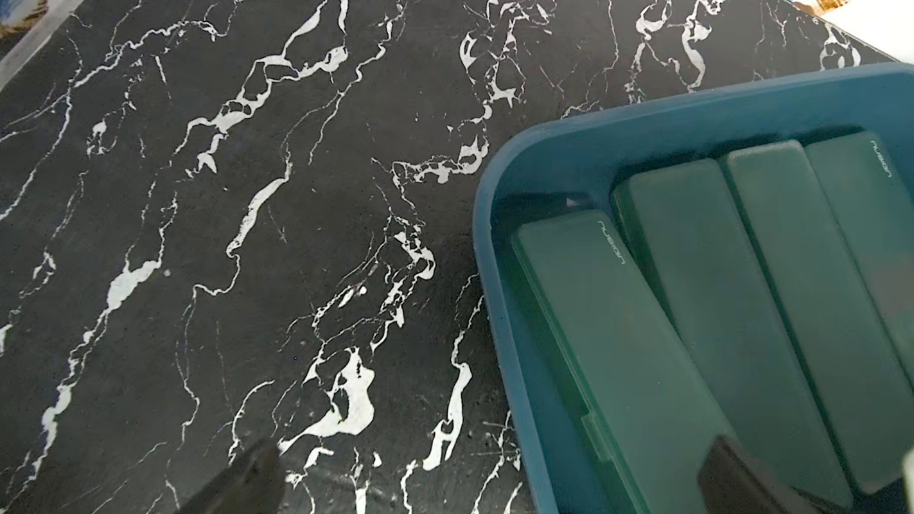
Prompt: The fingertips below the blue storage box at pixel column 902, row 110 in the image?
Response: Yep.

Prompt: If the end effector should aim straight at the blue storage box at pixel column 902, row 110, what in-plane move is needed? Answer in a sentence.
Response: I'd say 26.4 centimetres to the right and 2.0 centimetres up.

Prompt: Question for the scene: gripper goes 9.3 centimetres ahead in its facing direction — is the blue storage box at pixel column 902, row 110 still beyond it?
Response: Yep.

